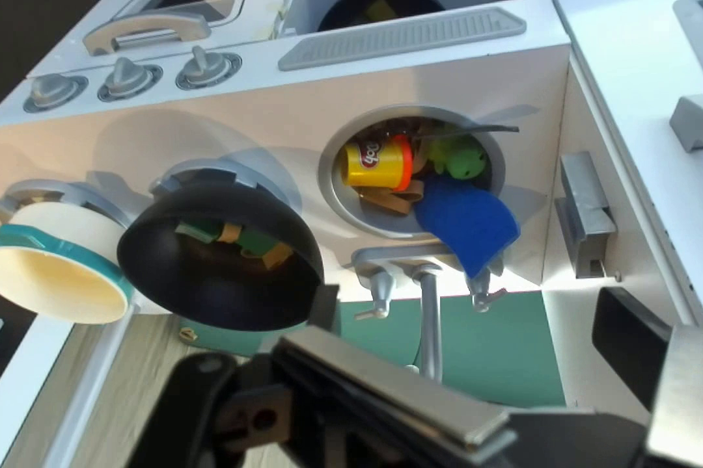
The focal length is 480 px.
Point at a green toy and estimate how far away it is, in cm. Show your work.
Location: (454, 151)
Endpoints: (453, 137), (458, 179)
Size in pixels = √((458 - 453)² + (179 - 137)²) = 42 px
True size ≈ 3.6 cm
Depth = focal length × true size / size in pixels = 480 × 3.6 / 42 = 41.1 cm
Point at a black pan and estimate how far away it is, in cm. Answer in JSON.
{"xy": [211, 285], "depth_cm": 45.5}
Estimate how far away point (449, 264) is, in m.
0.492
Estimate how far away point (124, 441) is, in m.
1.357
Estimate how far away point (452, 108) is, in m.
0.368
